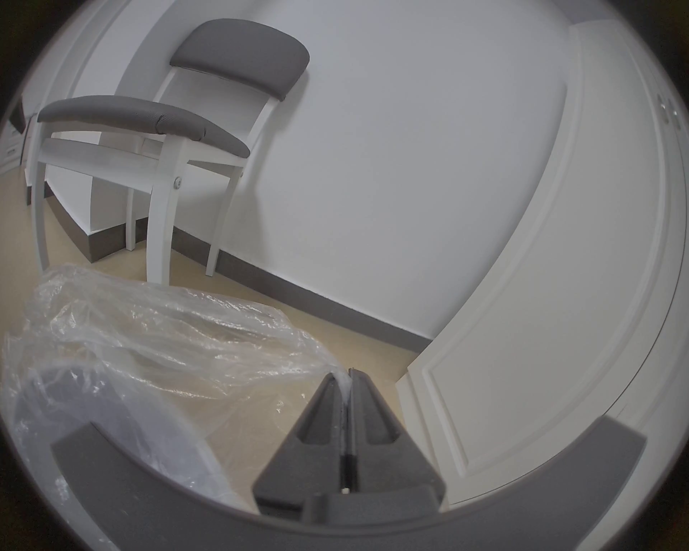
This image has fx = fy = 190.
z offset point (x=207, y=219) from point (x=285, y=142) (cm) ... 7.2
farther object (point (x=465, y=320) | point (x=272, y=278)) ... point (x=272, y=278)
distance from point (x=278, y=278) to point (x=285, y=142) (cm) ... 43.2
